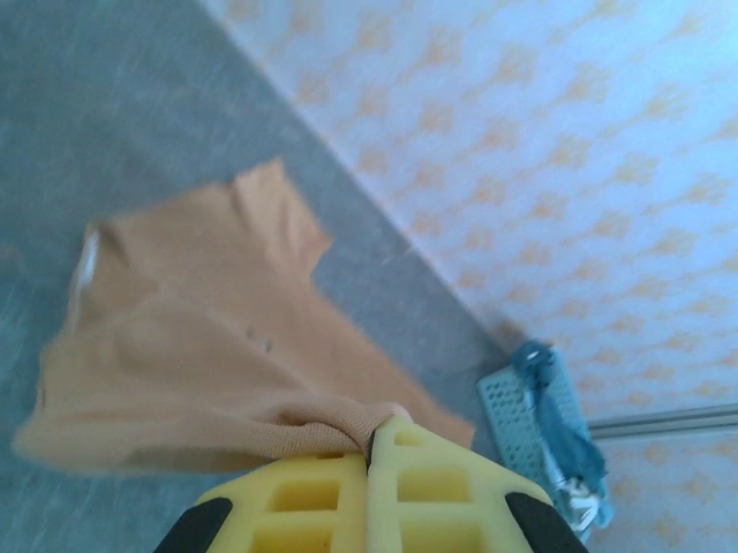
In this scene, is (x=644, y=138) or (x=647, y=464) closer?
(x=644, y=138)

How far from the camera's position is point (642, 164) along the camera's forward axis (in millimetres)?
605

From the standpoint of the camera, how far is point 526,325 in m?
0.867

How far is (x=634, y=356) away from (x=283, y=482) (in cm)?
93.9

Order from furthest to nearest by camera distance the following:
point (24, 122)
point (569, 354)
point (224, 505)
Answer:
point (569, 354) → point (24, 122) → point (224, 505)

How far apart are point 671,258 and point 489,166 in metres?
0.314

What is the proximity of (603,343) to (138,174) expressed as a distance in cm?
81.2

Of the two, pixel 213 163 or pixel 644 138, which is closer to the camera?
pixel 213 163

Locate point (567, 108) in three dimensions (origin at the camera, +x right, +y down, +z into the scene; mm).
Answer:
(266, -220, 586)

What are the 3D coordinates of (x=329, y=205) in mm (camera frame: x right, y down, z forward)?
(-50, -105, 663)

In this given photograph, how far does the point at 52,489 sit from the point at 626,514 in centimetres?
95.2

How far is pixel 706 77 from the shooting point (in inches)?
20.47

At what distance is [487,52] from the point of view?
56.9cm

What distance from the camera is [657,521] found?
820mm

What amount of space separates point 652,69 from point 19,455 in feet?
2.384

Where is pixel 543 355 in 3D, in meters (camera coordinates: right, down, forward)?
(0.296, 0.128, 0.743)

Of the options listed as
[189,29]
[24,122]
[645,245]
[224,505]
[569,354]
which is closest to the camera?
[224,505]

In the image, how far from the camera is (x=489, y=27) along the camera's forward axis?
550mm

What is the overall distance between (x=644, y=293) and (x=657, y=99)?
0.327 m

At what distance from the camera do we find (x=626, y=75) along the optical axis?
54.1 cm

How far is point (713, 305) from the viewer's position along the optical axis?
28.32 inches

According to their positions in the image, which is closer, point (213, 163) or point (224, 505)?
point (224, 505)

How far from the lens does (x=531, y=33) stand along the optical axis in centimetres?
54.2
